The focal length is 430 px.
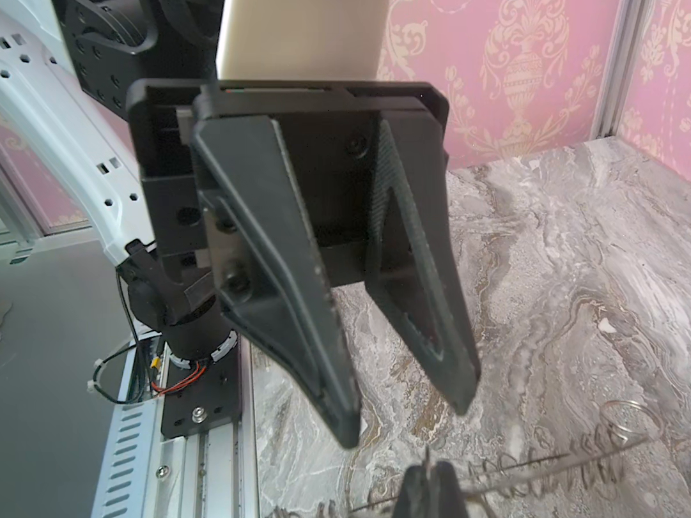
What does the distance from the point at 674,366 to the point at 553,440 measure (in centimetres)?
16.4

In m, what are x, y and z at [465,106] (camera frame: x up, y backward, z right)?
(0.261, -0.752, 0.222)

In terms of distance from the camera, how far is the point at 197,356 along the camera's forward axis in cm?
48.9

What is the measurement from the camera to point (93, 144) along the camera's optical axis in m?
0.404

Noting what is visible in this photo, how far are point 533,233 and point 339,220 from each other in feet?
1.672

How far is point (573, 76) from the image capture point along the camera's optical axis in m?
0.751

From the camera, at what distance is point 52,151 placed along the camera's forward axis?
39.3 cm

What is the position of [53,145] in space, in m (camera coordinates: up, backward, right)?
(0.086, -0.392, -0.225)

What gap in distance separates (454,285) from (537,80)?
78.3 cm

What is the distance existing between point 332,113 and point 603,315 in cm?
46.2

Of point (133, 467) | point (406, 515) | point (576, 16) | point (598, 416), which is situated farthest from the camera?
point (576, 16)

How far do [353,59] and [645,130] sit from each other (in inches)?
32.72

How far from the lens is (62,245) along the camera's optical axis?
2.326 feet

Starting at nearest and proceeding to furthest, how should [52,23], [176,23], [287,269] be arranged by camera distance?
[287,269]
[176,23]
[52,23]

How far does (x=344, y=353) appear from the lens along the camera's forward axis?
97 millimetres

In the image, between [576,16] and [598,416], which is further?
[576,16]

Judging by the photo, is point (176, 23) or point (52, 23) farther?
point (52, 23)

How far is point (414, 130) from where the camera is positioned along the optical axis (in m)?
0.136

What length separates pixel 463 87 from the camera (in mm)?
731

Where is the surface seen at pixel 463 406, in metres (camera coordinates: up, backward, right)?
(-0.035, -0.106, 0.030)

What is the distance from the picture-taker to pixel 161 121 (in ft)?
0.462

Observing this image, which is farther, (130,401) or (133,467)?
(130,401)

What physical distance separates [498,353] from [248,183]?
0.403 m
